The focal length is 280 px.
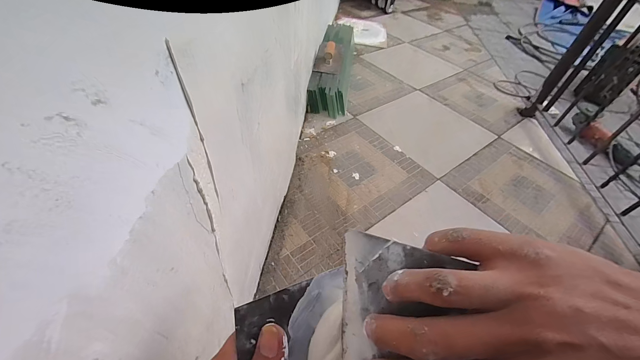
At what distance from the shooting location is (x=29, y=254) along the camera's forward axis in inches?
4.70

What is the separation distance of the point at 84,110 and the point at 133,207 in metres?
0.069

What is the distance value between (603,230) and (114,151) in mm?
1125

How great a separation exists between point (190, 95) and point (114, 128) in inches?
3.15

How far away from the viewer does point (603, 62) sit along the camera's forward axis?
3.966 ft

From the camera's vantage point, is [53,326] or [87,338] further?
[87,338]

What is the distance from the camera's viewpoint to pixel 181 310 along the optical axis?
0.885ft

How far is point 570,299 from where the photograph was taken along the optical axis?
128 mm

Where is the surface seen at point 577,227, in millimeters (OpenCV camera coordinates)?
(725, 133, 781)

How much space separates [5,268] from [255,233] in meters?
0.414

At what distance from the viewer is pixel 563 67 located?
3.436ft

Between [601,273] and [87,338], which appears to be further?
[87,338]

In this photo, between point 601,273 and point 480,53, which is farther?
point 480,53

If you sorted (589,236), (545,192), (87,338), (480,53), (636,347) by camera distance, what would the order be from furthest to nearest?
(480,53) → (545,192) → (589,236) → (87,338) → (636,347)

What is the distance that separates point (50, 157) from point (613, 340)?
0.858 feet

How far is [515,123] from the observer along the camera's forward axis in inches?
44.74

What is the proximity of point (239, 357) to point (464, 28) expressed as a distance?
2.233m

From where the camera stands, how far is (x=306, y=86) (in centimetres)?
98.2

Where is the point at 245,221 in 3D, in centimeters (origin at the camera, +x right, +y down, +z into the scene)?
(-11.9, 6.6, 44.4)

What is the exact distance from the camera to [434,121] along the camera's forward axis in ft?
3.650

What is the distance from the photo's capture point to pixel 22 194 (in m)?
0.113

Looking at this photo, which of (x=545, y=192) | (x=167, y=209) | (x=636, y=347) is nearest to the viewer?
(x=636, y=347)

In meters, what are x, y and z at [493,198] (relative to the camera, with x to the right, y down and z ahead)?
(0.529, 0.056, 0.843)
